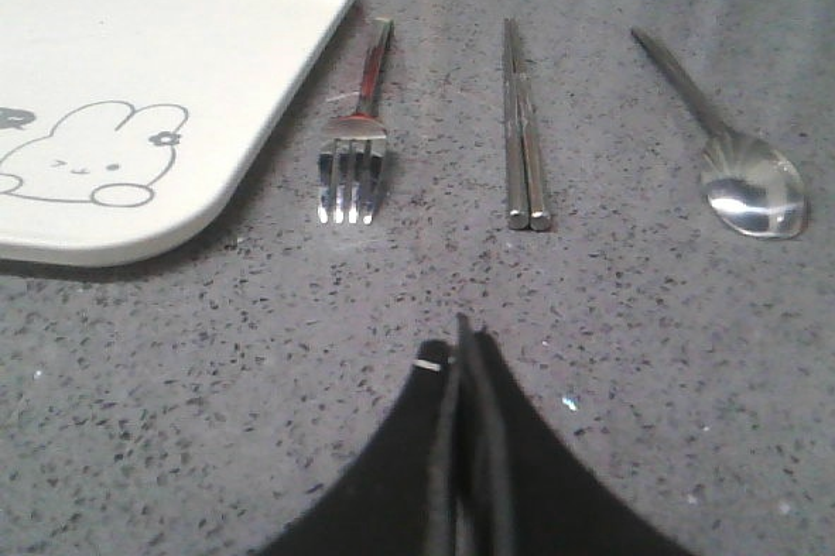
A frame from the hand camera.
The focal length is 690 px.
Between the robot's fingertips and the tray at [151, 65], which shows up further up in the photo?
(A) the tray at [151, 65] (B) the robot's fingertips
A
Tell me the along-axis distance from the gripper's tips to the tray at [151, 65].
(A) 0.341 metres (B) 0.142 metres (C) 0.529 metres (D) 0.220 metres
D
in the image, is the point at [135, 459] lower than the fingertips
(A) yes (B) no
A
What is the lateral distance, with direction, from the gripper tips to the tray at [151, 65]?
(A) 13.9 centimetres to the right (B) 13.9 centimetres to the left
B
